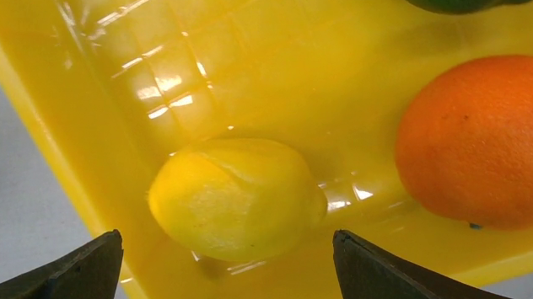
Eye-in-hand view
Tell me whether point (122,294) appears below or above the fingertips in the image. Below.
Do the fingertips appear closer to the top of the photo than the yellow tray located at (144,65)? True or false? False.
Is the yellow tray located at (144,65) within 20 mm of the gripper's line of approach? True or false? False.
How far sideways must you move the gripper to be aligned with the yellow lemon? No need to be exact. 5 mm to the right.
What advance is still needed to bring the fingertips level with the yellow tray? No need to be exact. 108 mm.
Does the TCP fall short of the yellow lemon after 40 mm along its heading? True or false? False.
